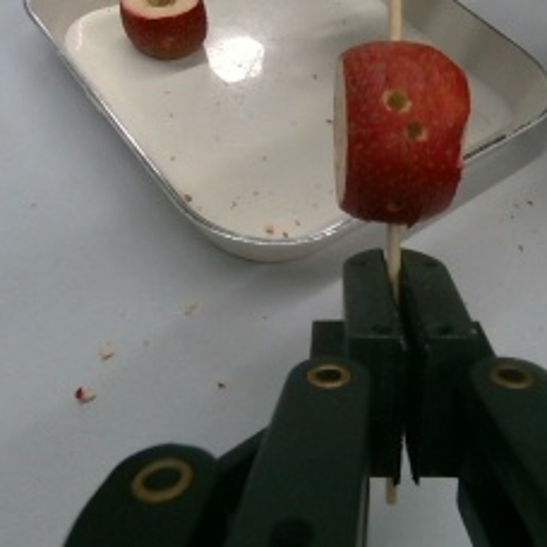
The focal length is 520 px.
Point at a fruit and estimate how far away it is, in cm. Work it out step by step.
Location: (164, 17)
Edges: (123, 19), (207, 19)
Size in pixels = 207 − 123 = 84 px
True size ≈ 2.8 cm
Depth = focal length × true size ÷ size in pixels = 520 × 2.8 ÷ 84 = 17.3 cm
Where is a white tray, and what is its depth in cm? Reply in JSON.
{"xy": [221, 113], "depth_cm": 17.7}
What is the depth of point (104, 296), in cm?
13.6
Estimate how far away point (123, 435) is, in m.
0.12
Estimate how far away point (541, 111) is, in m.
0.18
